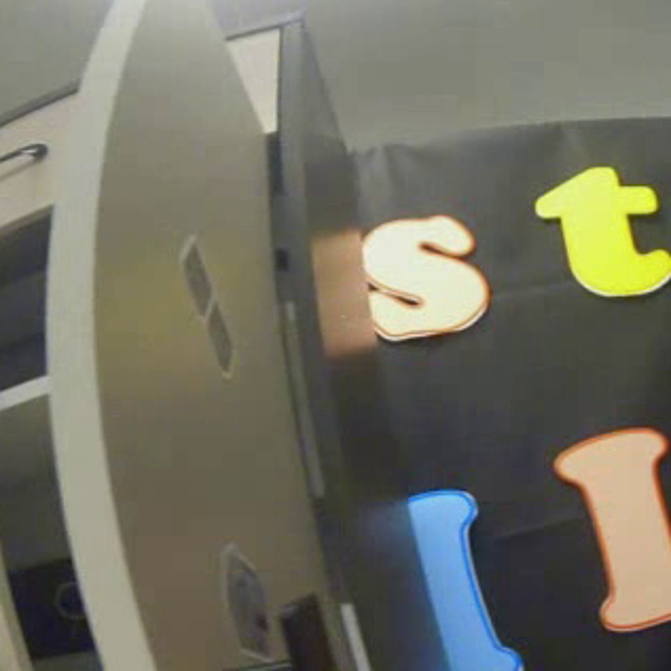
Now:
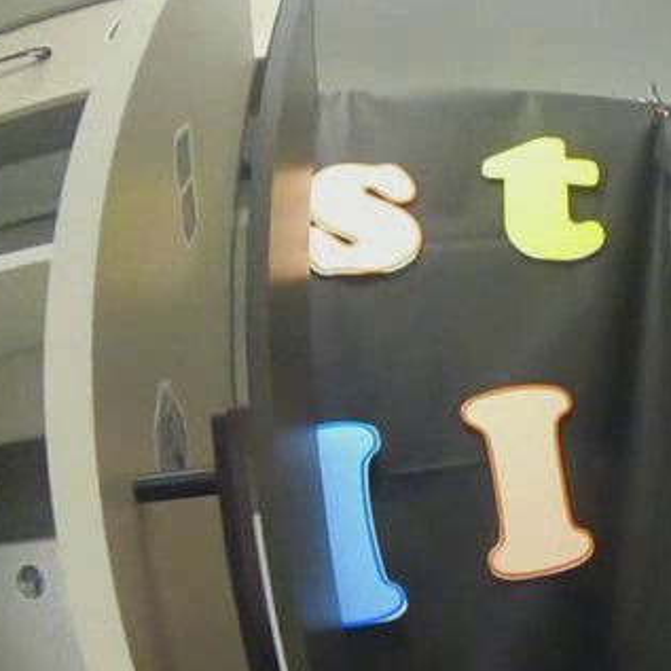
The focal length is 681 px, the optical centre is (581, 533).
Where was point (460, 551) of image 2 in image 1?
[570, 609]
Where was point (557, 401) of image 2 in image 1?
[651, 443]
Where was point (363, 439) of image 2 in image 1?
[458, 506]
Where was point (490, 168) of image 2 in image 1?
[543, 207]
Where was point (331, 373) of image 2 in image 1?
[416, 441]
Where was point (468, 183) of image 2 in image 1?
[525, 225]
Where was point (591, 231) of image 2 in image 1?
[660, 261]
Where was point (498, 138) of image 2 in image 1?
[546, 175]
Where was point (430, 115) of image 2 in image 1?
[472, 159]
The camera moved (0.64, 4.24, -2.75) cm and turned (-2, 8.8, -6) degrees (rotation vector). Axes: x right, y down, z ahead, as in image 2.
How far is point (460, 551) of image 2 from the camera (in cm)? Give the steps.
In image 1: (570, 609)
Lens distortion: too large to triangulate
Estimated depth ≈ 96.4 cm
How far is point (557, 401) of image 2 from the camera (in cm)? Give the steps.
In image 1: (651, 443)
Lens distortion: too large to triangulate
Estimated depth ≈ 101.7 cm
